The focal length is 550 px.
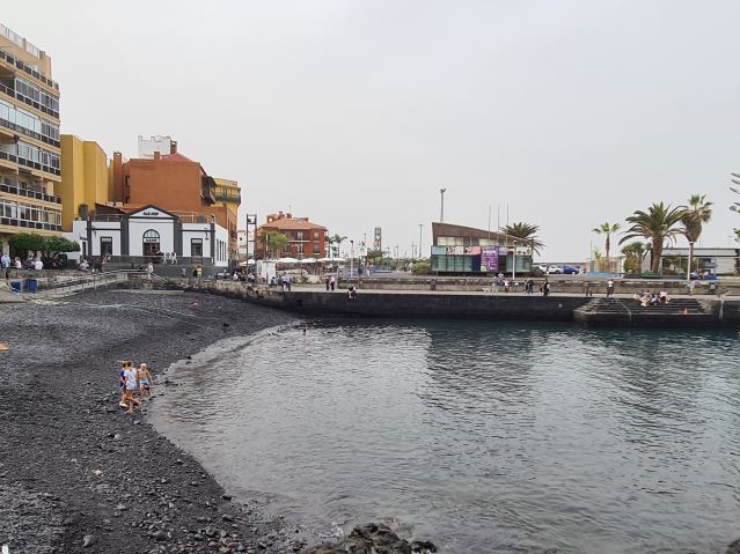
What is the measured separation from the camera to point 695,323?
155 ft

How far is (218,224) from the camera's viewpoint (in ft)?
220

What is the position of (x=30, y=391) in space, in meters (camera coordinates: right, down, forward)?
(-10.28, 3.49, 16.54)

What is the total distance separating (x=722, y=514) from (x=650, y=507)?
1.49 m

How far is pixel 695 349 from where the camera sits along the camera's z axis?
3644cm

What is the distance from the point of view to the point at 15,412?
14461mm

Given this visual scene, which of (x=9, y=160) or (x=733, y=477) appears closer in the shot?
(x=733, y=477)

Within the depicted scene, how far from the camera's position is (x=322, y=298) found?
53986 millimetres

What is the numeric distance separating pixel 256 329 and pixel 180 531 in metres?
33.2

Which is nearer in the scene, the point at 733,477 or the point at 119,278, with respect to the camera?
the point at 733,477

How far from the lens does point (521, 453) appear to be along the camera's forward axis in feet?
51.7

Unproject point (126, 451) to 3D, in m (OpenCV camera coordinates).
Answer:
(-6.08, 4.39, 13.60)

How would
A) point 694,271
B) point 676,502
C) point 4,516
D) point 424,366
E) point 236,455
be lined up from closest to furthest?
point 4,516
point 676,502
point 236,455
point 424,366
point 694,271

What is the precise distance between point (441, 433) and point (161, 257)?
158 ft

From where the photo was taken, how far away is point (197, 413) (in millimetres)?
18782

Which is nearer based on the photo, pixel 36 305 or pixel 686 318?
pixel 36 305

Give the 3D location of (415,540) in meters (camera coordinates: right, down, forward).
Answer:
(0.89, 5.18, 10.61)

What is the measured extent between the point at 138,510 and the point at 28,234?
158 ft

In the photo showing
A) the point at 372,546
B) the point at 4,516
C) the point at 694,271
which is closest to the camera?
the point at 4,516

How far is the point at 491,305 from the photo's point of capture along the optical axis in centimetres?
5223

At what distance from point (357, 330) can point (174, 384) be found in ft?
78.7

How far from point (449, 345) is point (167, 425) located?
23527 mm

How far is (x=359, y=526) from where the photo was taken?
1091cm
